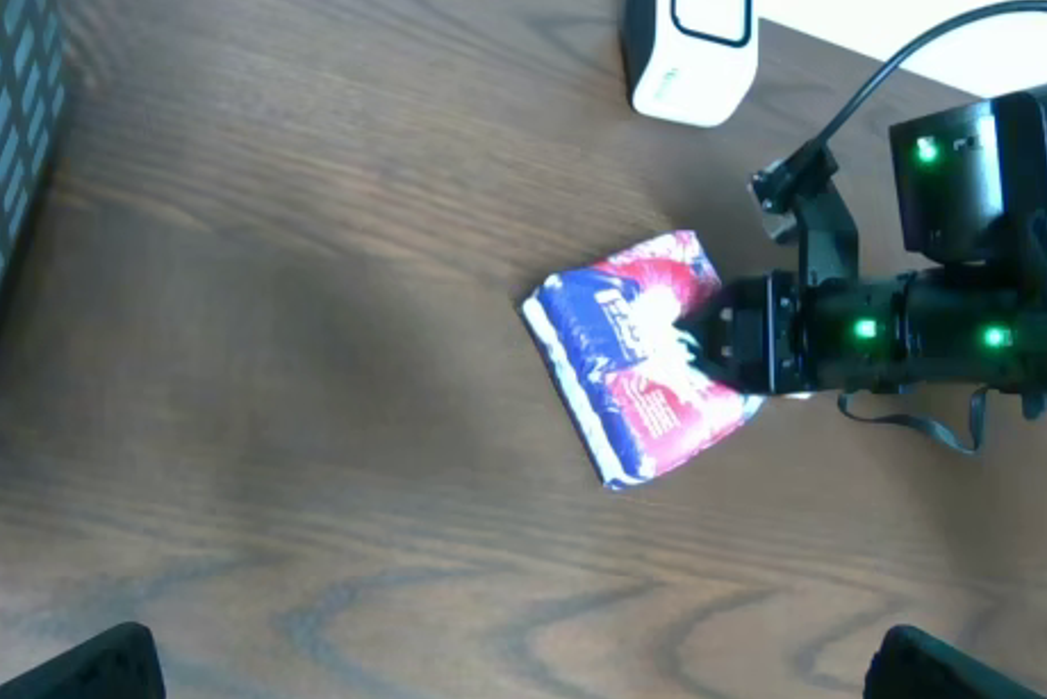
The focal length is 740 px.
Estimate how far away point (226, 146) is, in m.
0.444
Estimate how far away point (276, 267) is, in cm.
42.8
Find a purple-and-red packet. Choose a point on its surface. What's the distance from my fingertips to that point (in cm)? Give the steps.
Where the fingertips would meet: at (504, 665), depth ~ 9.5 cm
Purple-and-red packet: at (652, 410), depth ~ 43.8 cm
Ahead = object depth - fingertip depth = 43.8 - 9.5 = 34.3 cm
Right of the fingertips ~ 8.4 cm
Down from the fingertips ~ -3.0 cm
Straight-line distance = sqrt(ahead**2 + right**2 + down**2) = sqrt(34.3**2 + 8.4**2 + (-3.0)**2) = 35.4 cm
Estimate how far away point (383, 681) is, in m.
0.373
